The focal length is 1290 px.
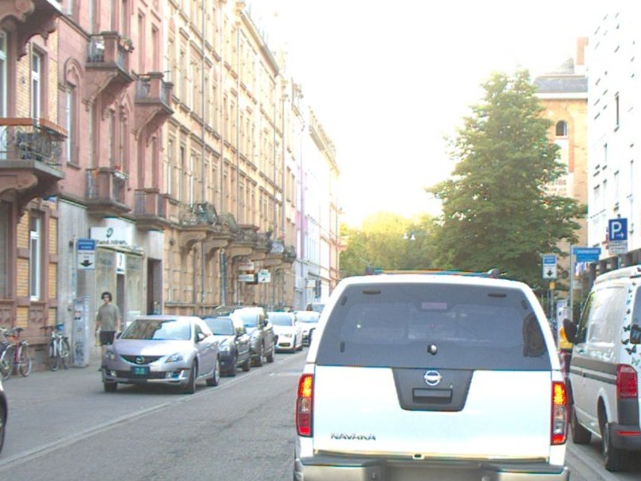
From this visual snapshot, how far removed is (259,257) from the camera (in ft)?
225

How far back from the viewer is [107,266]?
38593 mm

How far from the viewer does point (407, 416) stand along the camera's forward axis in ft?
25.6

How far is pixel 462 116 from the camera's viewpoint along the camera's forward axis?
6414cm

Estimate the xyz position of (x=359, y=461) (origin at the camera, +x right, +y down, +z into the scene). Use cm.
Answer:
(24, 129, 783)

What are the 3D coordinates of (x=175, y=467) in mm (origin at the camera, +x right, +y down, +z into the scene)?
(-1426, 2123, 12613)

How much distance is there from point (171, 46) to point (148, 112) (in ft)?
25.4

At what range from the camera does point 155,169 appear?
4532cm

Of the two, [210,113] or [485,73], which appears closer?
[210,113]

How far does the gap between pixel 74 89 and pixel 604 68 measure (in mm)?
23906

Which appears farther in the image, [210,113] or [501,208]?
[501,208]

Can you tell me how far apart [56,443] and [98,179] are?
2272 cm

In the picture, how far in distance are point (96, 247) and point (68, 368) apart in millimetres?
3128

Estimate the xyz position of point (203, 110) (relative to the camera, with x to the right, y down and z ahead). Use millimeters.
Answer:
(-4899, -5183, 54720)

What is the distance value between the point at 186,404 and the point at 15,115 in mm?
10898

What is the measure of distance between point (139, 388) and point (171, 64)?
25.5 m

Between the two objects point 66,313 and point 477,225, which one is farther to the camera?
point 477,225

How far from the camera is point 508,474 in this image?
25.4 feet

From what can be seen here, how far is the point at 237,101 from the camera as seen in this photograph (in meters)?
65.3

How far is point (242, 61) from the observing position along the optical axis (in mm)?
67908

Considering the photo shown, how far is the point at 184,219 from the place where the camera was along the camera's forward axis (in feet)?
166

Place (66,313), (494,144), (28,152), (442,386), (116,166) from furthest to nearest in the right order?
(494,144) → (116,166) → (66,313) → (28,152) → (442,386)

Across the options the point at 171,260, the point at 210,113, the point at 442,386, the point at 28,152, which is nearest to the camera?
the point at 442,386
